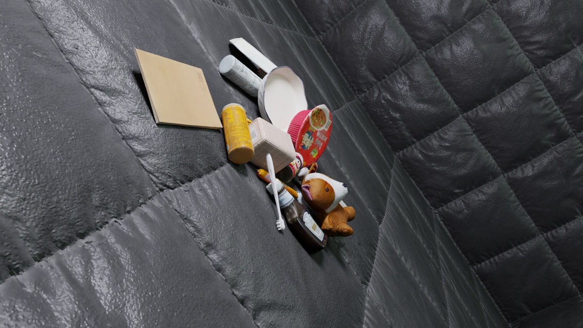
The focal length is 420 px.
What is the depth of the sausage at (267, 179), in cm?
103.0
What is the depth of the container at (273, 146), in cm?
101.0
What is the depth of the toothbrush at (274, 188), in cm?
94.4
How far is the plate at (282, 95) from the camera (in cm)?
124.2
